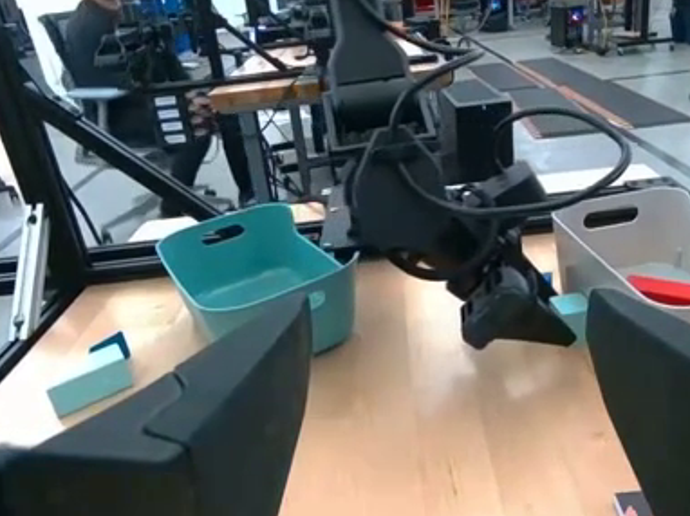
the red block near (681, 291) offset from fingertips along pointing direction = 33 cm
required lateral move for the red block near (681, 291) = right
